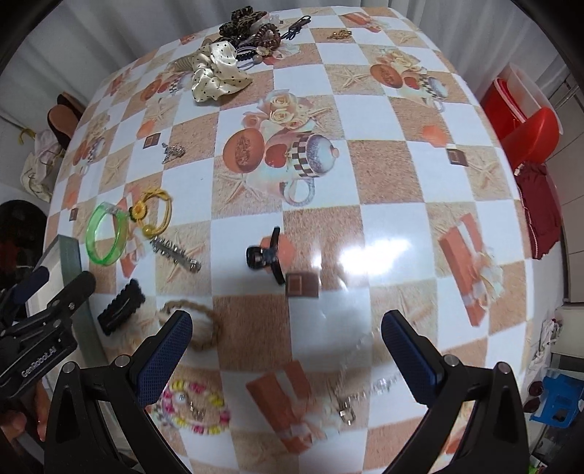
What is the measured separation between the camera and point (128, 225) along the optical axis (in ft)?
0.671

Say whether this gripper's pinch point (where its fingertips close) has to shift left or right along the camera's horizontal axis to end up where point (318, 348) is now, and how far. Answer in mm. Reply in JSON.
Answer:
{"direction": "right", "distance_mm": 24}

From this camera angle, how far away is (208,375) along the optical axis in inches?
6.67

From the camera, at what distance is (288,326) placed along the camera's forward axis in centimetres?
16.8

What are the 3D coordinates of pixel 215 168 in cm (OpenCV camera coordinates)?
(-6.8, -7.8, 19.9)

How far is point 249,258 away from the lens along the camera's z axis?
17.8 cm

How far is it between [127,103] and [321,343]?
0.452m

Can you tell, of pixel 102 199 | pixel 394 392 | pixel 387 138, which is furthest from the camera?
pixel 102 199

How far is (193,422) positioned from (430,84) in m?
0.477

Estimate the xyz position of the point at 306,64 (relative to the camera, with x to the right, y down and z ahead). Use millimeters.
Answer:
(26, -232, 210)

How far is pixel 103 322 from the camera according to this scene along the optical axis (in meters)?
0.179

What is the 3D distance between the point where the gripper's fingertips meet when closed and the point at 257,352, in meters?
0.065

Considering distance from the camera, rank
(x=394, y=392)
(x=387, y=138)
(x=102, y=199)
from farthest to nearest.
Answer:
1. (x=102, y=199)
2. (x=387, y=138)
3. (x=394, y=392)

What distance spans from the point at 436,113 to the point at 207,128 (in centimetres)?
26.0

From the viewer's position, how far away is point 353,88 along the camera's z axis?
0.196 m

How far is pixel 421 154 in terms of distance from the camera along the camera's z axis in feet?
0.573

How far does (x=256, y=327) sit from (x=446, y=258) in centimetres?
17.1

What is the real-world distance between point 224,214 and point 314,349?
13.5 centimetres

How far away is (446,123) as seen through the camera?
17.4 centimetres

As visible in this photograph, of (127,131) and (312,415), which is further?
(127,131)

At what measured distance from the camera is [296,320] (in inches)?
6.62

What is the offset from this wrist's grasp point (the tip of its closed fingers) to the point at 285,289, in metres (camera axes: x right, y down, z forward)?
(-0.002, -0.005, 0.044)

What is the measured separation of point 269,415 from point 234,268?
135 mm

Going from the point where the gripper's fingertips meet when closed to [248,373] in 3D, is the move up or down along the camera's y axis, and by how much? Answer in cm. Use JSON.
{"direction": "down", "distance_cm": 6.8}

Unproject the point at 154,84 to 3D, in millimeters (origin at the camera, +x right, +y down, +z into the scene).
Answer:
(-218, -273, 249)

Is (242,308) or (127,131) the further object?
(127,131)

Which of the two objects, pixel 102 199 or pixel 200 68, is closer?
pixel 200 68
